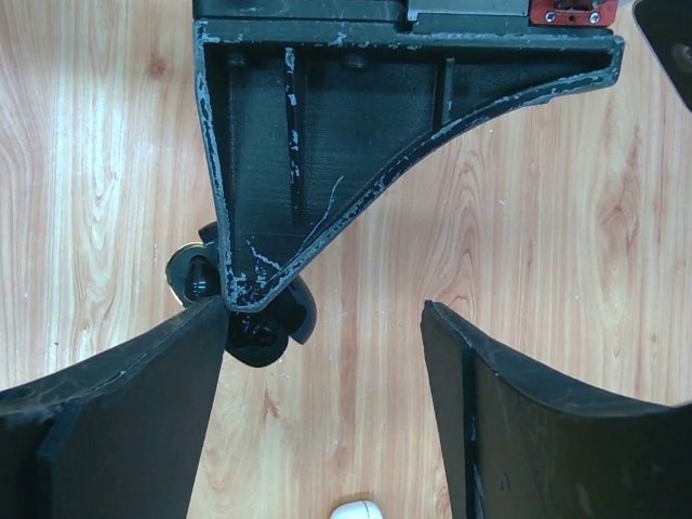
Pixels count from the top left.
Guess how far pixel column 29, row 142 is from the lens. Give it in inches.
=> approximately 11.9 inches
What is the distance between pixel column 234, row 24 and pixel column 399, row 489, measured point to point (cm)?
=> approximately 38.8 centimeters
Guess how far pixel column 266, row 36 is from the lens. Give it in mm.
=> approximately 106 millimeters
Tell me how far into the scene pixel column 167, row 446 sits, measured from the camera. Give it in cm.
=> approximately 9.5 centimeters
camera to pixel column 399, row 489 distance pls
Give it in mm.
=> approximately 394 millimeters
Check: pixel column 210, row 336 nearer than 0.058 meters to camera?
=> no
